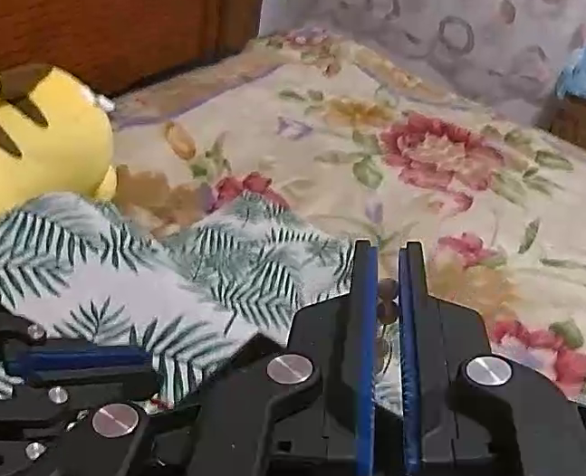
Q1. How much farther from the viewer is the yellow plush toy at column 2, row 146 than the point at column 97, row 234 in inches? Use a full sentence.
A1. The yellow plush toy at column 2, row 146 is farther by 8.4 inches.

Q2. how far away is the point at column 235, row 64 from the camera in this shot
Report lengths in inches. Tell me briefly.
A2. 51.1 inches from the camera.

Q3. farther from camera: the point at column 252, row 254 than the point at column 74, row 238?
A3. Yes

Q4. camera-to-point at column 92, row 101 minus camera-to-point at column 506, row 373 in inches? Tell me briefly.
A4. 27.1 inches more distance.

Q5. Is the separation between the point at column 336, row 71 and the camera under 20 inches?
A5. No

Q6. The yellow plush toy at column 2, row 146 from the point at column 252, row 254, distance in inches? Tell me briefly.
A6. About 15.1 inches, straight-line.

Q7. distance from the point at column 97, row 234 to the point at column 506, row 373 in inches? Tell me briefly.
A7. approx 17.4 inches

